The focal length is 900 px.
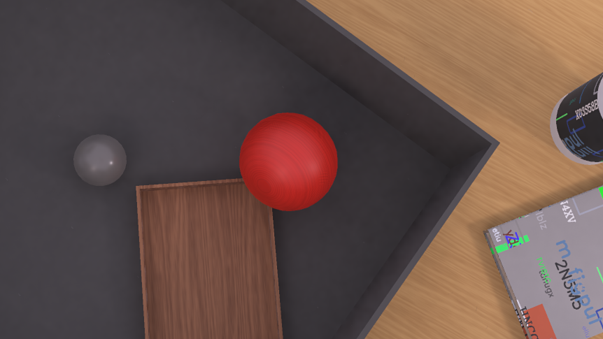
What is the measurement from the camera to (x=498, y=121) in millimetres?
811

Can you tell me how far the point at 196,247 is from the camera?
2.487 feet

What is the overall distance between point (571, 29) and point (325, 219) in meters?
0.293

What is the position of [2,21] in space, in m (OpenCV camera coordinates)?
(-0.259, -0.128, 0.775)

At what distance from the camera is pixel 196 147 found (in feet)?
2.542

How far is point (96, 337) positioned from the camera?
740mm

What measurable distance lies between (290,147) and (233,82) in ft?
0.419

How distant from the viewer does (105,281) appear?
0.748 metres

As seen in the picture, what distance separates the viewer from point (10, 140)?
29.88 inches

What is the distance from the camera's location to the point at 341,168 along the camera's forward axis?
785 mm

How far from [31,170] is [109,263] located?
0.102 meters

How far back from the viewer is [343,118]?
79.3cm

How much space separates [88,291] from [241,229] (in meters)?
0.137

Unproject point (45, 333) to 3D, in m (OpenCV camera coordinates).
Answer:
(-0.210, 0.134, 0.737)

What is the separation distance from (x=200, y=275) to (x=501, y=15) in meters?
0.363

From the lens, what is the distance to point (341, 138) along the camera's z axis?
790mm

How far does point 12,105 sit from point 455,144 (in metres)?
0.375

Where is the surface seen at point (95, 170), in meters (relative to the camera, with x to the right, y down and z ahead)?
(-0.166, 0.001, 0.723)
